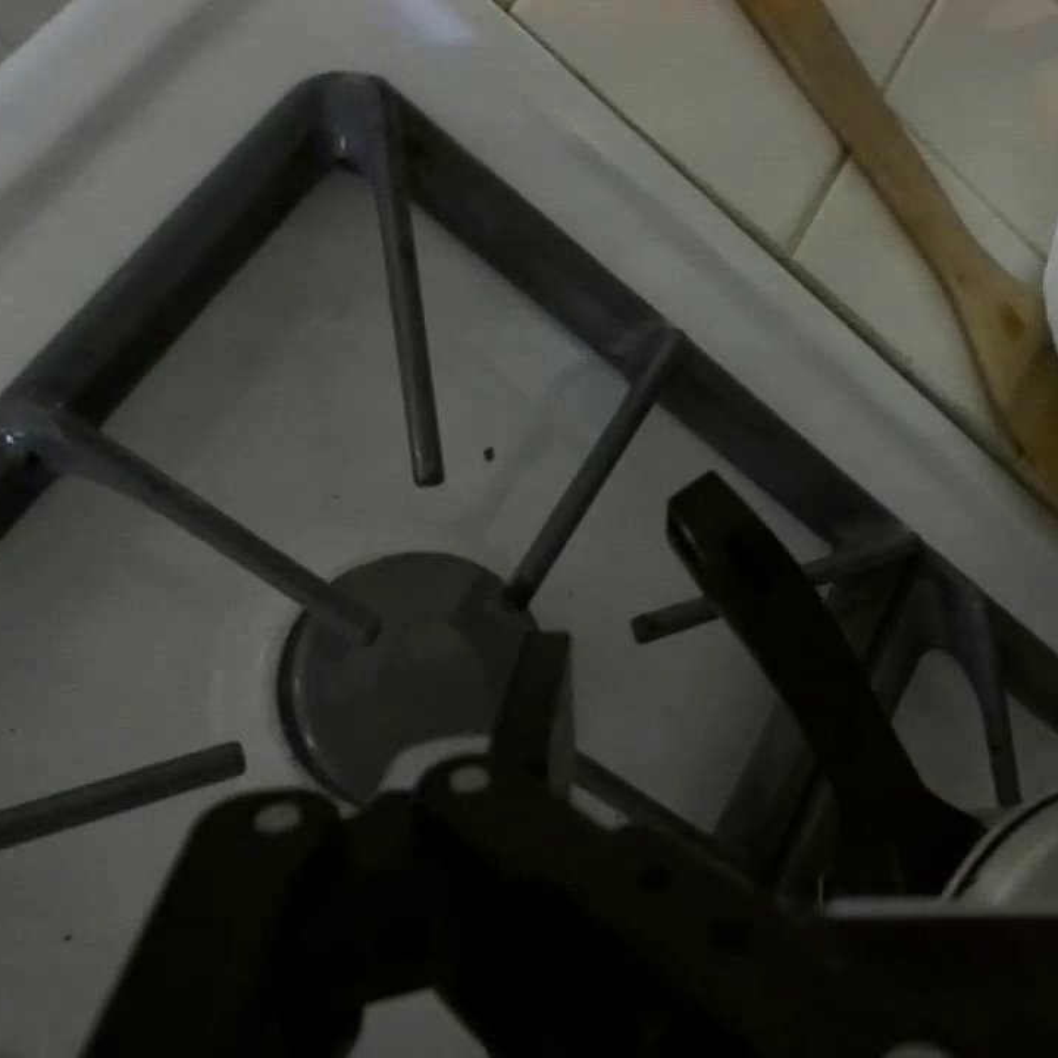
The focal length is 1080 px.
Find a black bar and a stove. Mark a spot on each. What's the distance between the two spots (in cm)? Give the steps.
Black bar: pixel (642, 394), depth ≈ 29.7 cm
Stove: pixel (303, 479), depth ≈ 27.7 cm
Offset across the image ≈ 9.0 cm
Depth offset = 29.7 - 27.7 = 2.0 cm
Total distance = √(offset across the image² + depth offset²) = √(9.0² + 2.0²) = 9.2 cm
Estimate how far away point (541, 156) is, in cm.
31.2
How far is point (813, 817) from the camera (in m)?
0.32
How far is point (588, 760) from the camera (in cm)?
29.4
